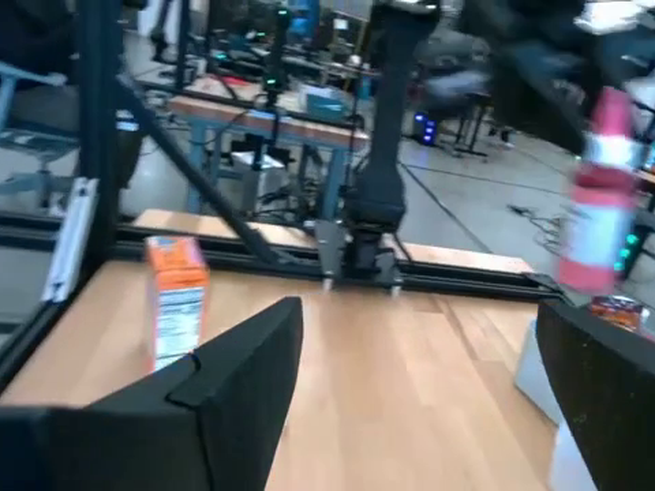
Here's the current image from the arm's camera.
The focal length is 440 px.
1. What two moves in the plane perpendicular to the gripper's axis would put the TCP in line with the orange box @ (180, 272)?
Move 185 mm to the left and 102 mm down.
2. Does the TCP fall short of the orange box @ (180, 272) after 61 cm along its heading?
no
